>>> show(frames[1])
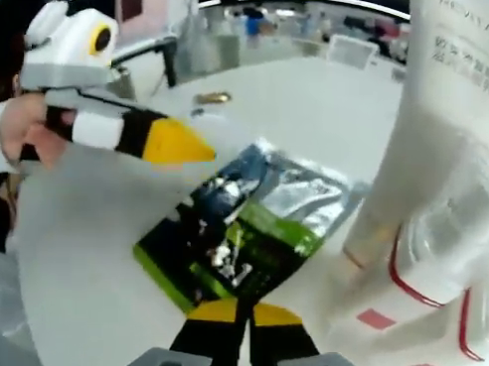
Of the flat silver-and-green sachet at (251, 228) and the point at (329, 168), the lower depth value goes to the flat silver-and-green sachet at (251, 228).
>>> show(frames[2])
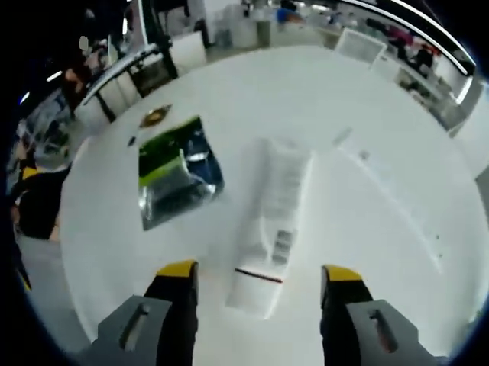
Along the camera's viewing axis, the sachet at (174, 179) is 18.4 cm out.
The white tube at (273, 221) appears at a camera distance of 13.3 cm.
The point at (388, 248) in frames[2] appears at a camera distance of 13.4 cm.
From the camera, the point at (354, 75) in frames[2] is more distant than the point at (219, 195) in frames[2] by 15.9 cm.
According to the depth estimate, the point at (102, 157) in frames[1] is 24.6 cm from the camera.
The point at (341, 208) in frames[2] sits 16.0 cm from the camera.
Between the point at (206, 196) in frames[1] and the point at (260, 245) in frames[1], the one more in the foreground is the point at (260, 245) in frames[1].
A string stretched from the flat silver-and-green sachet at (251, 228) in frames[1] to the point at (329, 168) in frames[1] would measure 11.5 cm.
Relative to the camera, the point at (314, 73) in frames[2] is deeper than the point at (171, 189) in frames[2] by 13.4 cm.
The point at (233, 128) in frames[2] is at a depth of 22.0 cm.
